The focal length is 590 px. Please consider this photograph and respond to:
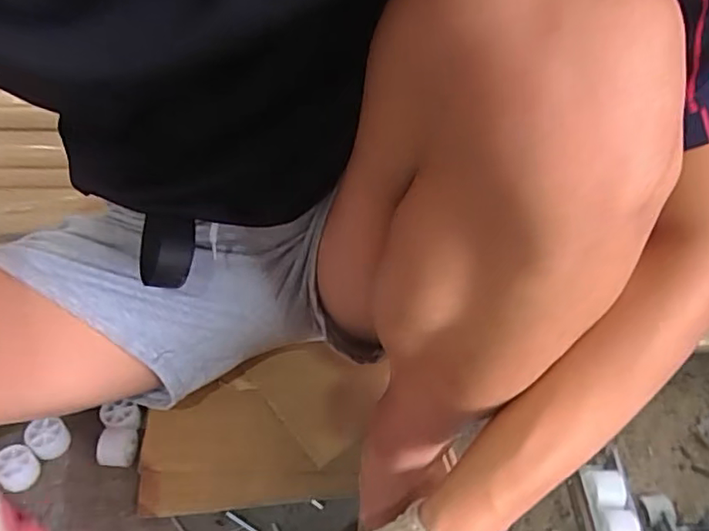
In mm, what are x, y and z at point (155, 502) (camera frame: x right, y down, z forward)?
(-181, 216, 534)

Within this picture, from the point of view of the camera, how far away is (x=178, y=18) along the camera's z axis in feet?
0.807

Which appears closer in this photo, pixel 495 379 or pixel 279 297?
pixel 495 379

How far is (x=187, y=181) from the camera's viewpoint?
43.9cm

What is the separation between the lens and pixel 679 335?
0.320 m

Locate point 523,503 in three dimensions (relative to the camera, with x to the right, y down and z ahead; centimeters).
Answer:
(9.7, 13.7, 33.7)

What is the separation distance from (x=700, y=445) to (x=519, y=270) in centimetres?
49.2

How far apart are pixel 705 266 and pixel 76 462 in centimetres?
55.3

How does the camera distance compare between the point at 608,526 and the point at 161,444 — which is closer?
the point at 608,526

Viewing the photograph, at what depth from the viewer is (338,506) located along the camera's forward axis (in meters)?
0.541

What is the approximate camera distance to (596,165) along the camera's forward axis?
7.97 inches

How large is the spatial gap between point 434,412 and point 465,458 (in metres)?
0.041

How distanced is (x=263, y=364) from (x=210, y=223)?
210 mm

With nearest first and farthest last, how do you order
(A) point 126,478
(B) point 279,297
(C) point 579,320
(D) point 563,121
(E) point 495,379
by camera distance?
1. (D) point 563,121
2. (C) point 579,320
3. (E) point 495,379
4. (B) point 279,297
5. (A) point 126,478

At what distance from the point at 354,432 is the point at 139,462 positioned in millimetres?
205

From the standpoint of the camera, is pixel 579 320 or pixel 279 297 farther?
pixel 279 297

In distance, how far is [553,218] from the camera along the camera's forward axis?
0.707 ft

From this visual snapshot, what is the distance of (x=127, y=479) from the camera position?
561 millimetres

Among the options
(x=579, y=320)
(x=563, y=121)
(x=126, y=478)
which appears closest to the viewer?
(x=563, y=121)

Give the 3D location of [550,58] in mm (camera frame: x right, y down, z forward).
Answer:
(64, -68, 193)

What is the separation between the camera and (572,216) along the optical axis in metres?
0.215

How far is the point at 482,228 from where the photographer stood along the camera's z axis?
0.776 ft

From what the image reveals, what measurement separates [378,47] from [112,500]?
48.1 cm
